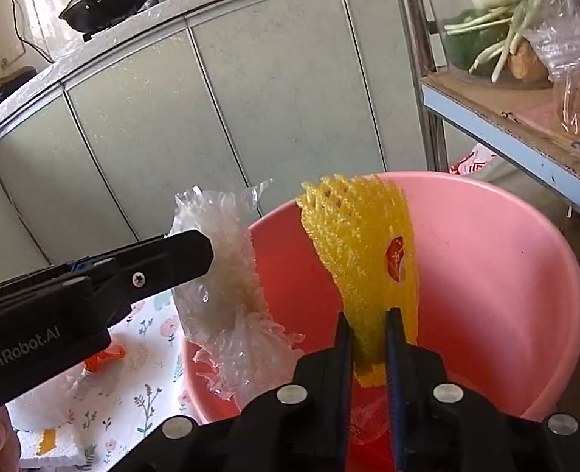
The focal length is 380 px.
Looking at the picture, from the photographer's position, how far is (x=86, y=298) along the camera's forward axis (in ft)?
0.291

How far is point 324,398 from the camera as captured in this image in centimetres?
8.2

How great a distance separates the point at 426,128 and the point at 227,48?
58.2cm

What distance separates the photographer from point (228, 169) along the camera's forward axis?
3.411 feet

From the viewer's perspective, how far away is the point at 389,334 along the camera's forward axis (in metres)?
0.104

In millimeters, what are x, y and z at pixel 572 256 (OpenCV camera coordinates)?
(142, 12, 152)

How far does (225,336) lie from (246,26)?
0.883m

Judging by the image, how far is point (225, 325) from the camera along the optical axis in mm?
157

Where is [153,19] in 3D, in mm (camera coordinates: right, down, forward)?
(-370, -524, 785)

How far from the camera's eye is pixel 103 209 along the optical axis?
105.4cm

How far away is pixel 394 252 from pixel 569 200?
0.769 ft

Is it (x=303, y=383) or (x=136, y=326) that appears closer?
(x=303, y=383)

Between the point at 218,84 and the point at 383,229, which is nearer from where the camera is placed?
the point at 383,229

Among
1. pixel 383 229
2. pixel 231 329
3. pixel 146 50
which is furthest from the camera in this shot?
pixel 146 50

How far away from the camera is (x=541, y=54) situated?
23.1cm

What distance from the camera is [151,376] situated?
250 mm

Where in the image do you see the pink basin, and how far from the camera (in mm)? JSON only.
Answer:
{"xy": [505, 262], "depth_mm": 227}

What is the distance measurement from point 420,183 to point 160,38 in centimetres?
84.9

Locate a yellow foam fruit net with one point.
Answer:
(362, 243)
